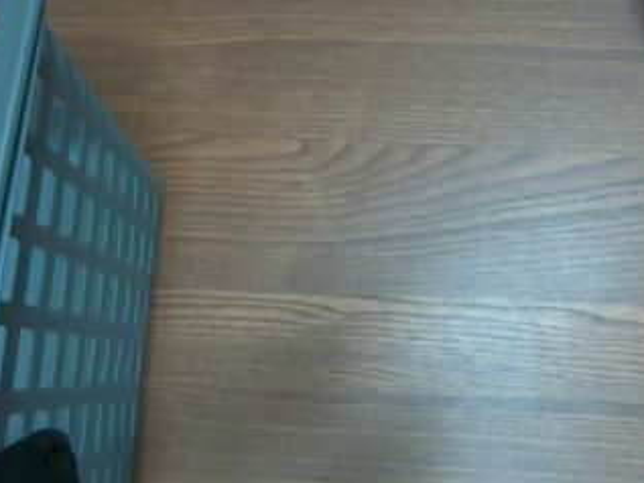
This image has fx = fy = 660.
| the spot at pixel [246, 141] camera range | 0.536 meters |
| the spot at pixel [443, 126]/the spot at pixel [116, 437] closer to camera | The spot at pixel [116, 437] |
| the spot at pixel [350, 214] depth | 0.514 meters |
